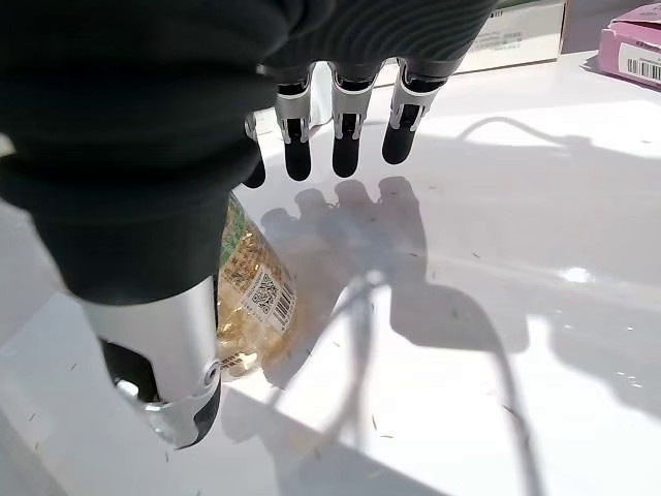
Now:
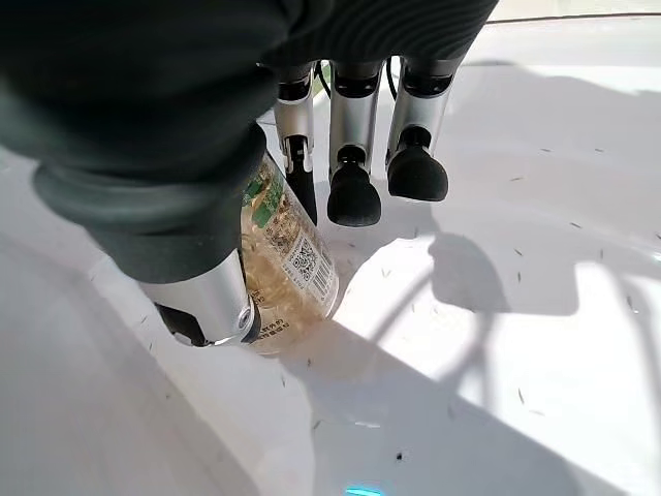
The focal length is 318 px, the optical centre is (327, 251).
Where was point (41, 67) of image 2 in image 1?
on the gripper
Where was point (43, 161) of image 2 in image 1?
on the gripper
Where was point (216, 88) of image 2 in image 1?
on the gripper
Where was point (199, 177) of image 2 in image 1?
on the gripper
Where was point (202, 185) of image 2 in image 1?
on the gripper
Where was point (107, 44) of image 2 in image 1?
on the gripper
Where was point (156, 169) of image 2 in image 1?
on the gripper
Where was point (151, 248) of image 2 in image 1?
on the gripper
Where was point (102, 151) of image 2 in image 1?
on the gripper
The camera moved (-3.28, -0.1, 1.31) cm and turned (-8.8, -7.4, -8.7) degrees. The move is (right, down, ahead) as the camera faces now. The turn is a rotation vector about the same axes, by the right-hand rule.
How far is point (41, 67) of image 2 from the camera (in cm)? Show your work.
In image 1: it moves with the camera, so can't triangulate
Depth ≈ 3.6 cm
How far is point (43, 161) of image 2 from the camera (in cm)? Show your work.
In image 1: it moves with the camera, so can't triangulate
Depth ≈ 4.3 cm
